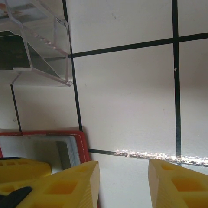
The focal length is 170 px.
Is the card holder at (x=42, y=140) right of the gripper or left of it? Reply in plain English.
Going by the photo, left.
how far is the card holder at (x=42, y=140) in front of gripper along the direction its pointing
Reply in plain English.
92mm along the approach axis.
